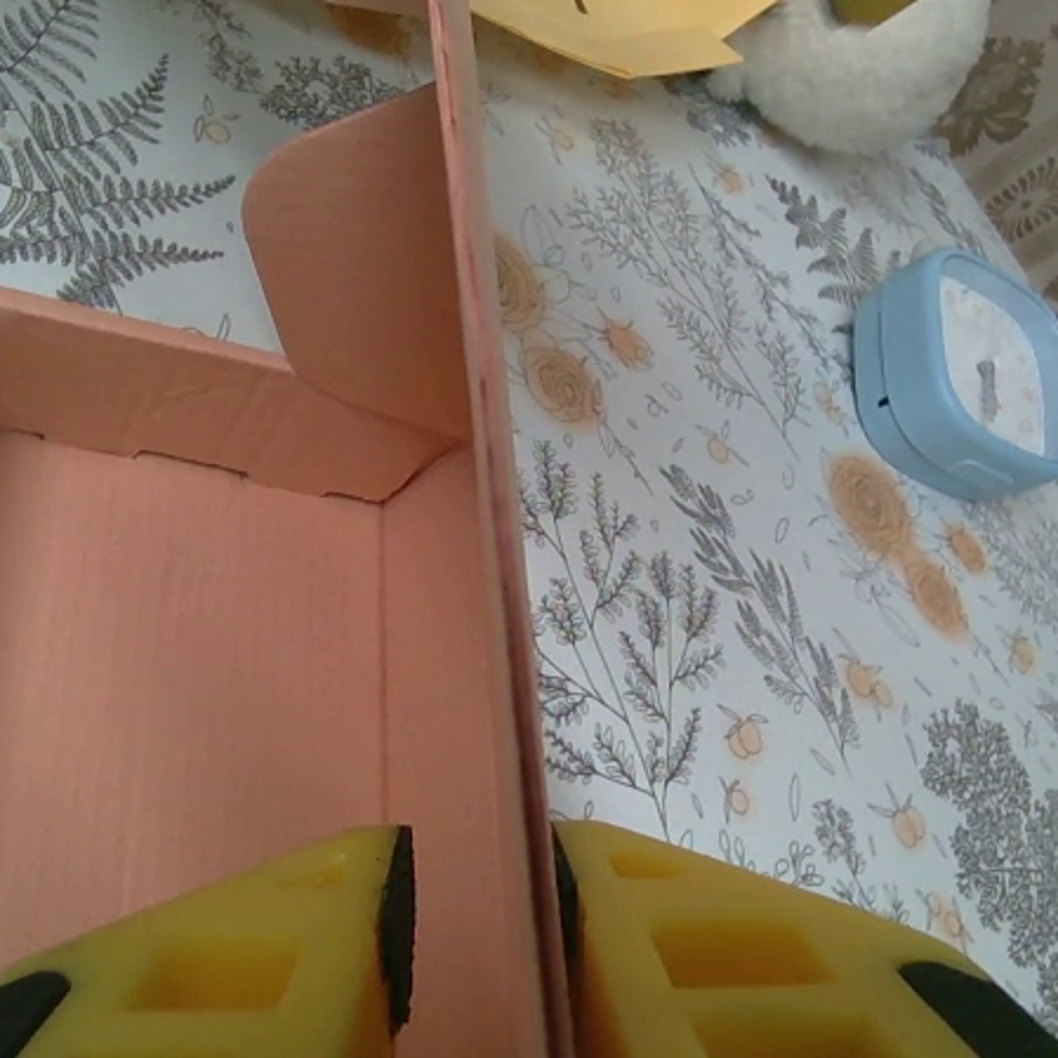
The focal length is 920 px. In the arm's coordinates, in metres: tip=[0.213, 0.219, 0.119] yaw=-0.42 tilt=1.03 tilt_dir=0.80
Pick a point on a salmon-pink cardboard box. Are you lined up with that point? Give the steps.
Salmon-pink cardboard box: pixel (194, 623)
Spot straight below the gripper: (195, 937)
Offset right in the image ≈ -0.009 m
Offset up in the image ≈ 0.061 m
Image right, in the arm's axes = (cos(yaw), sin(yaw)) = (cos(-0.42), sin(-0.42)) = (0.913, -0.408)
Image up, in the arm's axes = (-sin(yaw), cos(yaw)) = (0.408, 0.913)
Move = offset right × image right + offset up × image up = -0.009 × (0.913, -0.408) + 0.061 × (0.408, 0.913) = (0.017, 0.059) m
New position = tip + move = (0.213, 0.219) + (0.017, 0.059) = (0.230, 0.278) m
Distance to move = √(0.017² + 0.059²) = 0.061 m
Lined up (within 0.02 m)? 0.061 ≥ 0.02, so no
